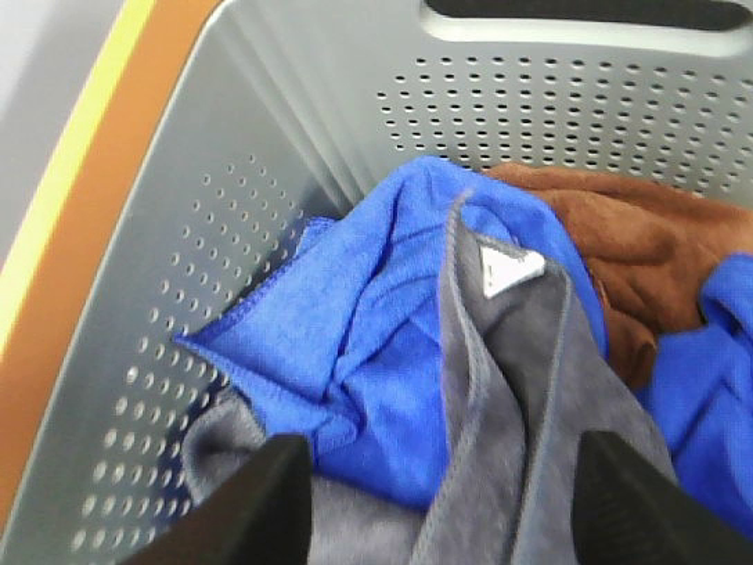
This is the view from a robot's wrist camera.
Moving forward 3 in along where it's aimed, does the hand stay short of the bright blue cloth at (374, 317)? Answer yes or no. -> Yes.
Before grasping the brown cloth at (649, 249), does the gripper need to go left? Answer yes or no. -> No.
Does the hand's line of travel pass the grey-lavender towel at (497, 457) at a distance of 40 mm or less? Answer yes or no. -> No.
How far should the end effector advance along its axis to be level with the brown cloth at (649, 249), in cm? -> The approach-axis offset between the TCP and the brown cloth at (649, 249) is 20 cm.
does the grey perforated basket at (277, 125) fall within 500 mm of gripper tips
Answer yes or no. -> Yes.
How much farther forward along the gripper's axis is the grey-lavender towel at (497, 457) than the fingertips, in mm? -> Depth-wise, along the approach, the grey-lavender towel at (497, 457) lies in front of the fingers by 88 mm.
